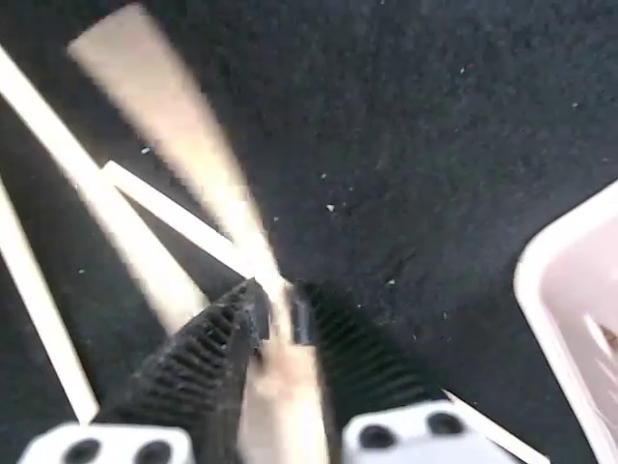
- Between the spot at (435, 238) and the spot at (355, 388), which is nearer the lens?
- The spot at (355, 388)
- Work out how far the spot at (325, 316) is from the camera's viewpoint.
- 11.3 centimetres
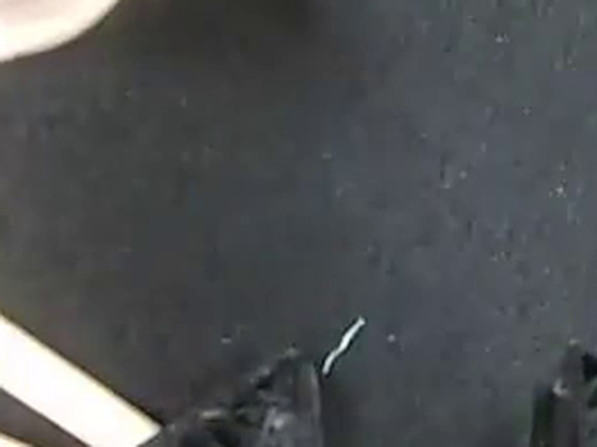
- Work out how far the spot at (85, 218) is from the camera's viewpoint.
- 12.2 centimetres
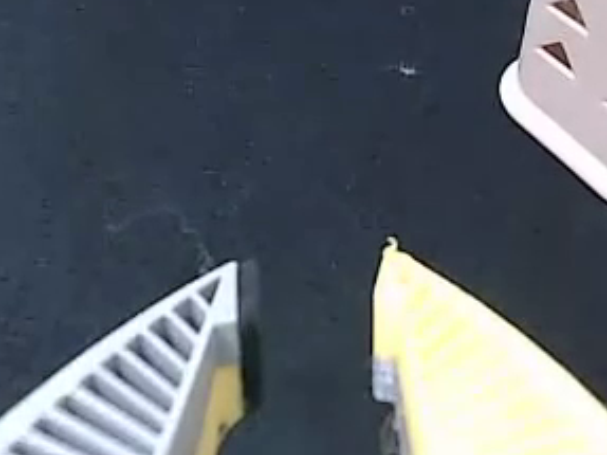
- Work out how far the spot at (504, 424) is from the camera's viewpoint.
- 9.8 centimetres
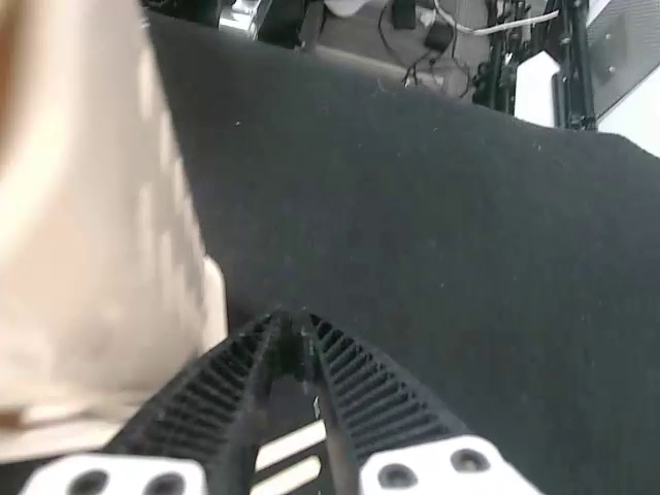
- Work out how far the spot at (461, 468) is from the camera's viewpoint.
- 7.6 centimetres
